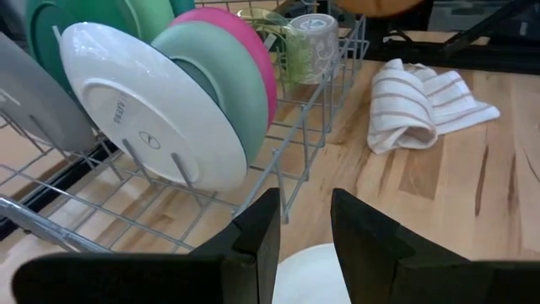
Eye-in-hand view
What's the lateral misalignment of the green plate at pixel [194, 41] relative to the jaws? 8.8 centimeters to the left
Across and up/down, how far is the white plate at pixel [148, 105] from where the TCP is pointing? 11.7 centimeters to the left, 1.5 centimeters up
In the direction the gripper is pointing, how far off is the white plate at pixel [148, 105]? 13.7 centimeters
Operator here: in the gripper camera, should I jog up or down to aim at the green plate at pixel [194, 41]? Up
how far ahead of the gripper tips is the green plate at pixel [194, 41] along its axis 19.5 centimeters
